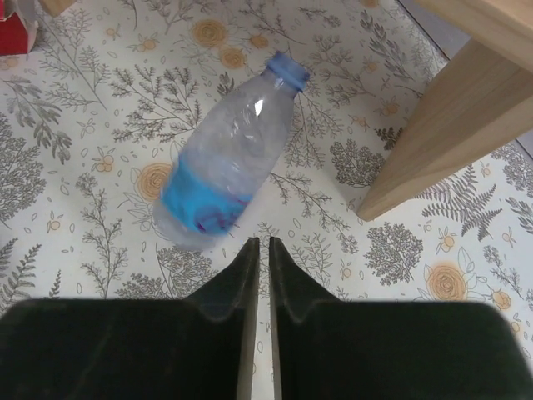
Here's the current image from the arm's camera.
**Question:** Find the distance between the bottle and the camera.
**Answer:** 0.229m

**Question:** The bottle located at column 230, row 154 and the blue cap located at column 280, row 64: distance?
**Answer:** 0.071m

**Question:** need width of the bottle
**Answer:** 0.063m

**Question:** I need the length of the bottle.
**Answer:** 0.178m

